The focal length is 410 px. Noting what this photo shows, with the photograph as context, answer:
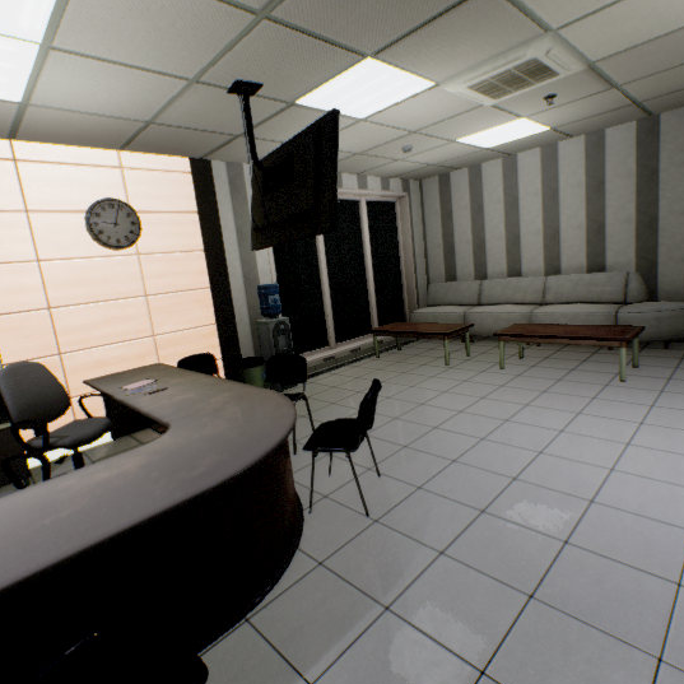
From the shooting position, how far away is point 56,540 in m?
1.58

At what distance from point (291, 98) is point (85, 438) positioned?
3.51 m

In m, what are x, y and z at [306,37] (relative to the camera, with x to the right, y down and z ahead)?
(-0.25, -2.13, 2.81)

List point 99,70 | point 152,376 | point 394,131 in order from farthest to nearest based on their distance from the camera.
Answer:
1. point 394,131
2. point 152,376
3. point 99,70

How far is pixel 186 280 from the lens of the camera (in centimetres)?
529

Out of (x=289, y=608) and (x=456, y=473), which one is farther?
(x=456, y=473)

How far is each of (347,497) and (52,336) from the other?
11.8ft

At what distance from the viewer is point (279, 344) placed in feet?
19.3

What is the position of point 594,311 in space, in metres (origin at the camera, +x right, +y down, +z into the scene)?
(3.80, -0.47, 6.20)

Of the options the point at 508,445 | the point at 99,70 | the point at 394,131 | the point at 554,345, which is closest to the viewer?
the point at 99,70

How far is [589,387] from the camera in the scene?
4745mm

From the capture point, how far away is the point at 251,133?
329 cm

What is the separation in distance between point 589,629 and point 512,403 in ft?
9.43

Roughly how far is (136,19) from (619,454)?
4509 mm

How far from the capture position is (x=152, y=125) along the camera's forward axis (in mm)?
4003

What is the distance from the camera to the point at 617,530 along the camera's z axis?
2.43 meters

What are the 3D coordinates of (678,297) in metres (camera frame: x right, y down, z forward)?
(4.97, -0.67, 6.11)

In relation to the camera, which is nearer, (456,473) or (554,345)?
(456,473)

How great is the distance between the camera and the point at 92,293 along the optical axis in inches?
179

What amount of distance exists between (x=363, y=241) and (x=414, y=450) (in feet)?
16.7

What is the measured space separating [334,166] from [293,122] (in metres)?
1.92

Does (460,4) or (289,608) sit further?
(460,4)

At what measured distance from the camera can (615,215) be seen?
21.1 ft
